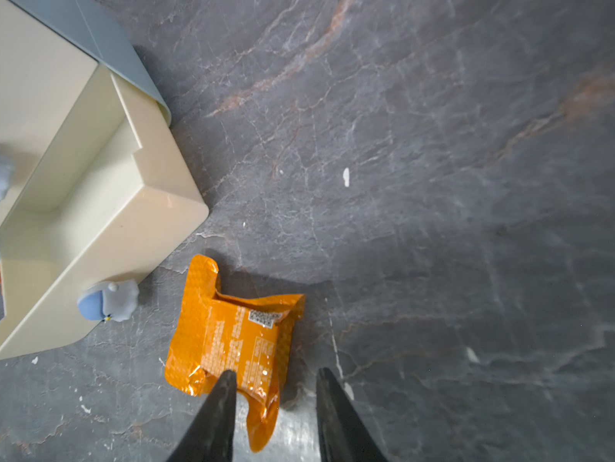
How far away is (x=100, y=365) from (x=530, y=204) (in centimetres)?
26.8

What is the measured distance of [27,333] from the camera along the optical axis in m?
0.14

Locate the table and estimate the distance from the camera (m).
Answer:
(433, 200), 0.114 m

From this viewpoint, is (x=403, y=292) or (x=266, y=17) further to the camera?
(x=266, y=17)

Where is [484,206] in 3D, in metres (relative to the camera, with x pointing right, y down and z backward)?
(0.066, -0.009, -0.107)

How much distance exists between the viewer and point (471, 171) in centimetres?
11.1

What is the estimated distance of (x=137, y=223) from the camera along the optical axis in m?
0.13

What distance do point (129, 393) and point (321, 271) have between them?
15.8cm

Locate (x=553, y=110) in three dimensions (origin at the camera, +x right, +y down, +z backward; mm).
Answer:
(87, -40, -105)

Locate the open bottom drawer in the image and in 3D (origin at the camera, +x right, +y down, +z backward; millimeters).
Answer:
(171, 188), at (-73, -21, -129)

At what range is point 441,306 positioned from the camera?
4.22 inches

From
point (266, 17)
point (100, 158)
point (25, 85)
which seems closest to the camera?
point (25, 85)

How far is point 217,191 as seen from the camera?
16.0 centimetres

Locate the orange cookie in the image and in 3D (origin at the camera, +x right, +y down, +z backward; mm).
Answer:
(231,332), at (-37, 45, -120)

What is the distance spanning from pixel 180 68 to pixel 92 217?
0.457 ft

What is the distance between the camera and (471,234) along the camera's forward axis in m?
0.11

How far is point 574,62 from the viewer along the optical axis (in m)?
0.10

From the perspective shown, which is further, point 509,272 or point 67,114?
point 67,114

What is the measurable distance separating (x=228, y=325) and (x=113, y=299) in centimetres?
8.2

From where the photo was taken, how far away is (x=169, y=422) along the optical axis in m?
0.15
